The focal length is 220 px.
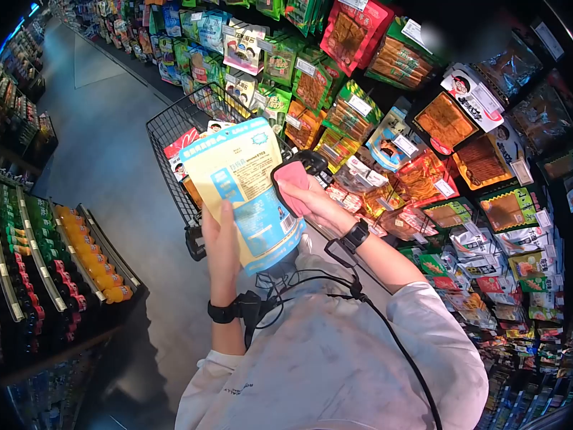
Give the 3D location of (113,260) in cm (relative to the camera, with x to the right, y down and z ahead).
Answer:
(-126.0, 31.8, 120.4)

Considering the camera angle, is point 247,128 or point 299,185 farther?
point 299,185

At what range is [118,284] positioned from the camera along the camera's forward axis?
1.091 meters

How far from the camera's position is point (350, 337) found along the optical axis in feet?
0.970

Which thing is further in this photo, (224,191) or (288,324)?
(288,324)

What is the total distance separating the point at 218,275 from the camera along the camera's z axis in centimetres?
32.1

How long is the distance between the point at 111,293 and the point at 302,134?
144.5 centimetres

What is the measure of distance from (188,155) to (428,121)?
0.597 meters

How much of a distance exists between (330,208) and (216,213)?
0.211m

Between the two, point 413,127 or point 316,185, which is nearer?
point 316,185

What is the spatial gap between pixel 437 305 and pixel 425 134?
0.491m

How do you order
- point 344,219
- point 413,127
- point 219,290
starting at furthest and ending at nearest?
point 413,127, point 344,219, point 219,290

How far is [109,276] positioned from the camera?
1.062 m

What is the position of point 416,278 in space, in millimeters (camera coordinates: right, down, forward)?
(259, 125, 370)

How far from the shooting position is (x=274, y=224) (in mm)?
395

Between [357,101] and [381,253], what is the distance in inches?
17.19

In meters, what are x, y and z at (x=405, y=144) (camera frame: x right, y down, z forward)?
(0.345, -0.207, 0.554)

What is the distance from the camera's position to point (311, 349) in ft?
0.992

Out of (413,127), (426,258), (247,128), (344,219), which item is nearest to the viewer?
(247,128)

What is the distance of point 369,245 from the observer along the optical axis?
1.327 ft

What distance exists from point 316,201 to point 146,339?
1780mm

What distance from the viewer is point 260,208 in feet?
1.223

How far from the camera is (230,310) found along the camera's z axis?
0.346 meters
